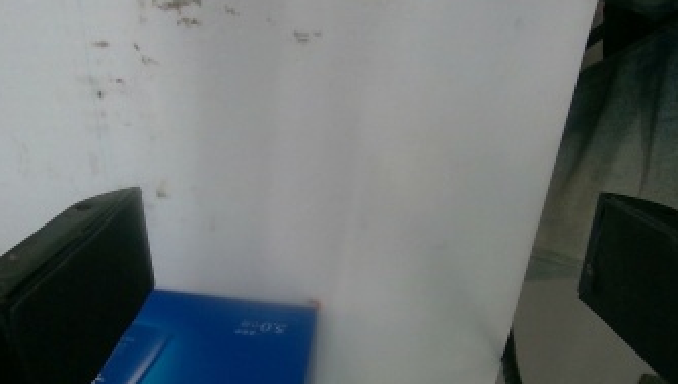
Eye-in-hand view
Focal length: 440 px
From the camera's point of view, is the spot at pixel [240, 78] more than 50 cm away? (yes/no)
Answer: No
